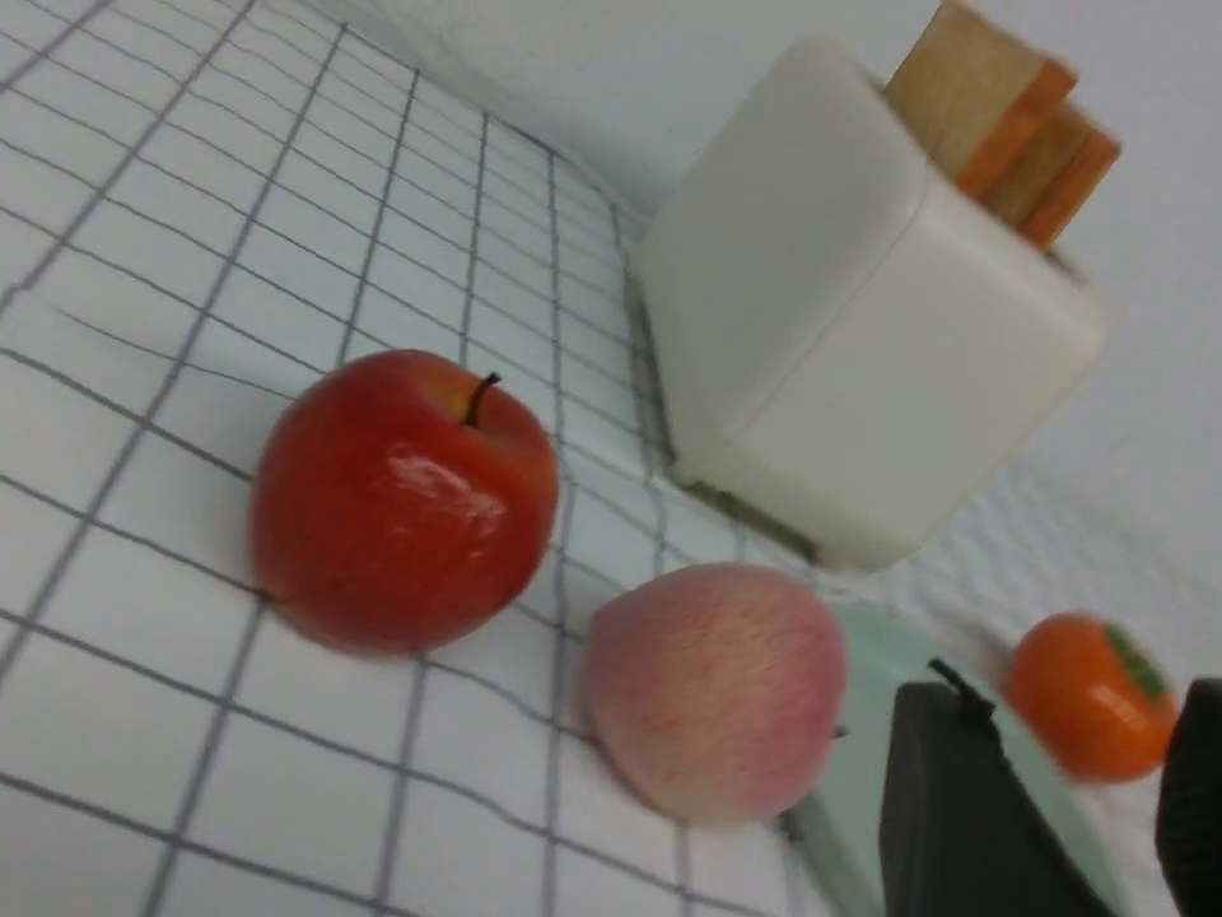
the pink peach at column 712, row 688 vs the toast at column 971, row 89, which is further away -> toast
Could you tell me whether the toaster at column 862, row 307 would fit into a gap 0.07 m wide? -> nope
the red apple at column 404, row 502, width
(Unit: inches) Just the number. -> 2.9
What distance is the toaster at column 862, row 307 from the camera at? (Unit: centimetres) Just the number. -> 44.4
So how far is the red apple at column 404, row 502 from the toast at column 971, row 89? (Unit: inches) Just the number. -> 13.4
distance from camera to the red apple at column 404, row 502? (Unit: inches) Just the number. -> 10.6
